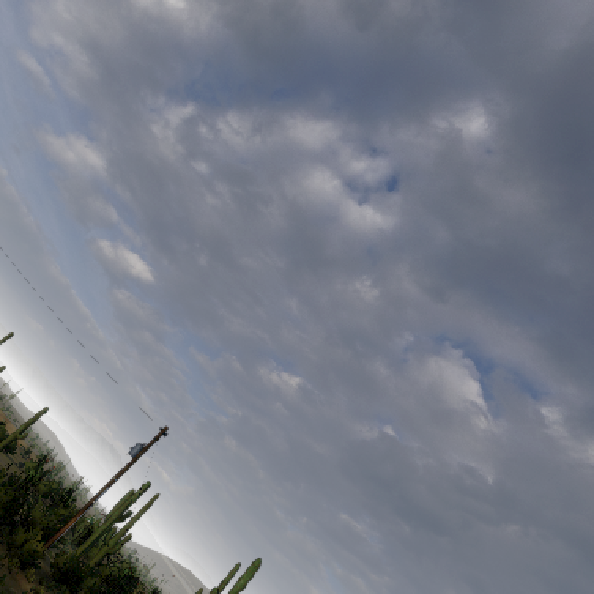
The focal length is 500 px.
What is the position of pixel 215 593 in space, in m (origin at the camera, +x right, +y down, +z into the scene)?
(-4.08, 13.66, 24.31)

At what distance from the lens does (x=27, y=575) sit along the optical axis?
19839mm

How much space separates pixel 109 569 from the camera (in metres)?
47.2

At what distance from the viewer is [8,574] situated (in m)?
18.3

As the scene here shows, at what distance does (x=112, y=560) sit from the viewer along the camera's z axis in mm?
78270

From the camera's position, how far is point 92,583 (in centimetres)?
2513

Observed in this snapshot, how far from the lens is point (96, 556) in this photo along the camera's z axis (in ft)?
107

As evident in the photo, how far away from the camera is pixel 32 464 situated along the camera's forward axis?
69.3 metres

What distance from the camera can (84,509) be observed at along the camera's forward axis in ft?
71.5

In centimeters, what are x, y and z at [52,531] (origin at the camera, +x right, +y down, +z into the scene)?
(-1234, 1161, 2464)

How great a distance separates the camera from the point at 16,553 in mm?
19829
